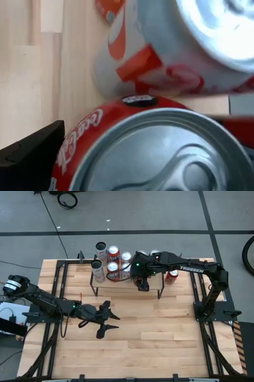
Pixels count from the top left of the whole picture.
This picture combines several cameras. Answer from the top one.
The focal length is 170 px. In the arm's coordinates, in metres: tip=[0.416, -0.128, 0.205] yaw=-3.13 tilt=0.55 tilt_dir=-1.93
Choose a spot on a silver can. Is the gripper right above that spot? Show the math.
Silver can: at (174, 58)
Going straight down, the gripper lands at: (85, 123)
Gap right in the picture: about 0.003 m
Gap up in the picture: about 0.026 m
Picture right, in the arm's axes = (cos(yaw), sin(yaw)) = (cos(-3.13), sin(-3.13)) = (-1.000, -0.012)
Picture up, in the arm's axes = (-sin(yaw), cos(yaw)) = (0.012, -1.000)
Move = gap right * picture right + gap up * picture up = 0.003 * (-1.000, -0.012) + 0.026 * (0.012, -1.000) = (-0.003, -0.026) m
Target = tip + move = (0.416, -0.128) + (-0.003, -0.026) = (0.413, -0.154) m
Length of the move = sqrt((-0.003)^2 + (-0.026)^2) = 0.026 m
Lined up (within 0.02 m)? 0.026 >= 0.02, so no
